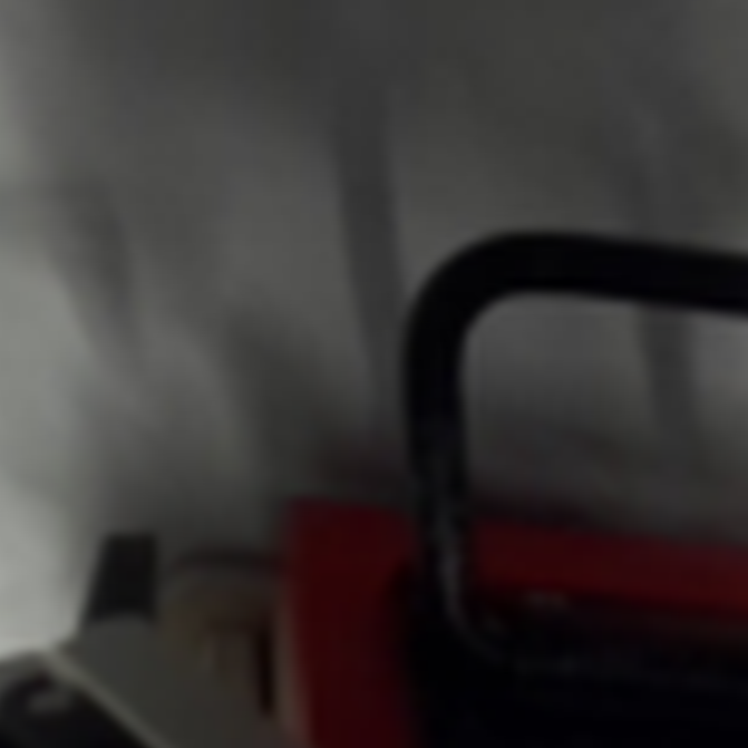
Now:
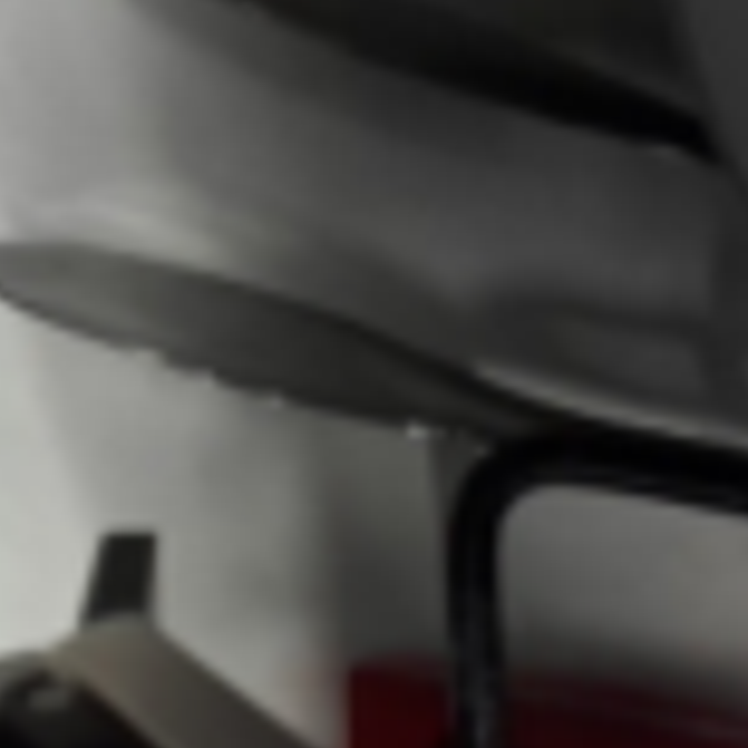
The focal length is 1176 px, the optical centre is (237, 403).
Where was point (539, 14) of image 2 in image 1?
out of view
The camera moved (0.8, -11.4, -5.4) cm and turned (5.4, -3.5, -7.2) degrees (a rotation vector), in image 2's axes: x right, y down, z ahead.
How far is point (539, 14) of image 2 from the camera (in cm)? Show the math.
Match in image 1: out of view, so can't triangulate
Depth ≈ 17.2 cm
